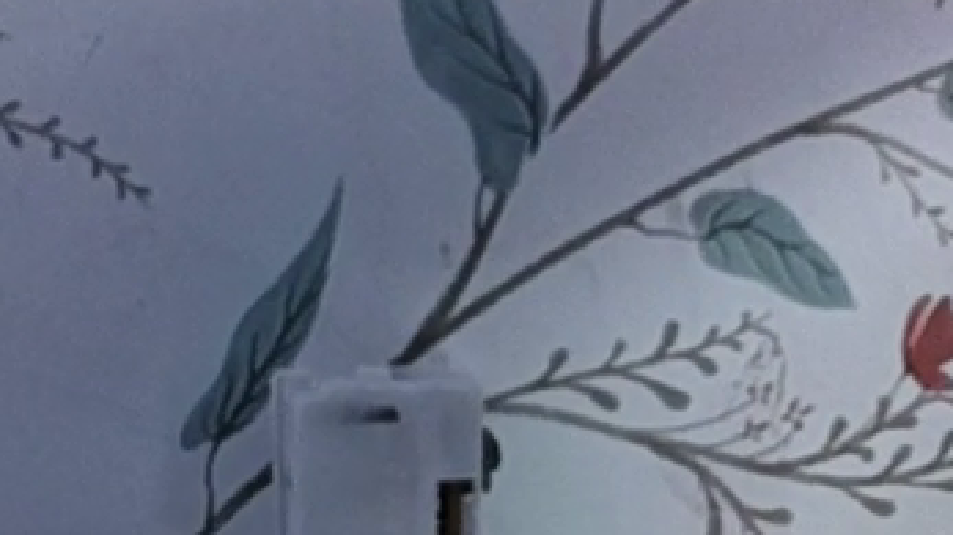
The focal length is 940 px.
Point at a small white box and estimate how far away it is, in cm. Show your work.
Pixel: (377, 506)
Endpoints: (281, 514), (479, 514)
Size in pixels = 479 - 281 = 198 px
Real size ≈ 2.0 cm
Distance = focal length × real size / size in pixels = 940 × 2.0 / 198 = 9.5 cm
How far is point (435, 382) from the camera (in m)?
0.093
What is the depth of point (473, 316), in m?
0.094
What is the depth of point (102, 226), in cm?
8.6
